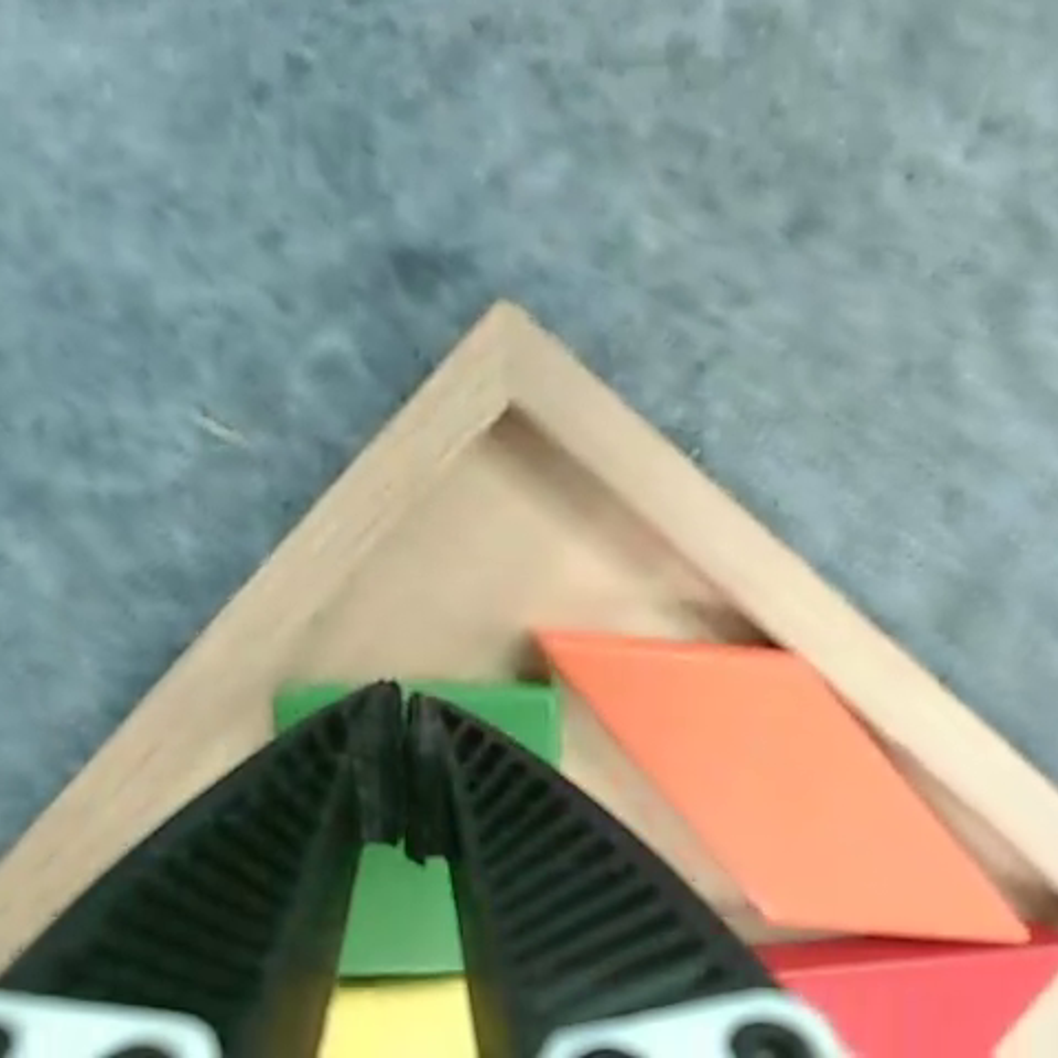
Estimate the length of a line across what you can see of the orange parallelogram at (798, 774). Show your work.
Actual size ≈ 2.5 cm
Endpoints: (710, 850), (859, 723)
Size in pixels = sqrt((859 - 710)^2 + (850 - 723)^2) = 196 px
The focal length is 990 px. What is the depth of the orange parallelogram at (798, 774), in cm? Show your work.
Distance from the camera = focal length * actual size / size in pixels = 990 * 2.5 / 196 = 12.6 cm
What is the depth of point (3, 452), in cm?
13.0
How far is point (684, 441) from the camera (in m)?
0.14
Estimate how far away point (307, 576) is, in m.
0.12
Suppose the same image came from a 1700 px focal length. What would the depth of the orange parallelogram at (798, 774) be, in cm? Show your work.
Distance from the camera = focal length * actual size / size in pixels = 1700 * 2.5 / 196 = 21.7 cm
